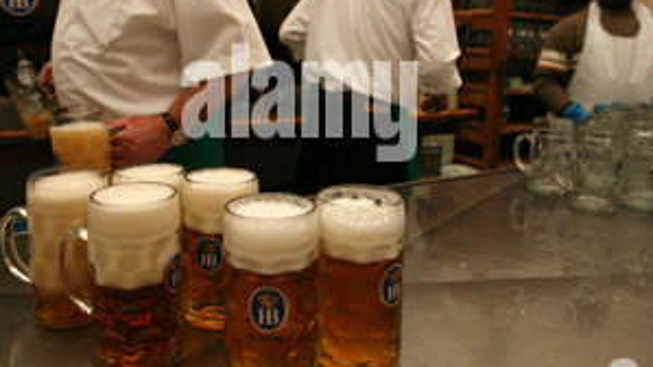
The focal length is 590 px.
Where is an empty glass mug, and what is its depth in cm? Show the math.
Location: (547, 154)
Edge pixels: (542, 193), (549, 119)
Apparent size = √((549 - 542)² + (193 - 119)²) = 74 px
Real size ≈ 15.4 cm
Distance = focal length · real size / apparent size = 590 · 15.4 / 74 = 122.8 cm
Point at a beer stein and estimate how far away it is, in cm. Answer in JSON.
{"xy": [271, 296], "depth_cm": 63.6}
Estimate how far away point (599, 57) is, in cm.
243.2
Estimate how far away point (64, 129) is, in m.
0.95
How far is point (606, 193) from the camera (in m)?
1.12
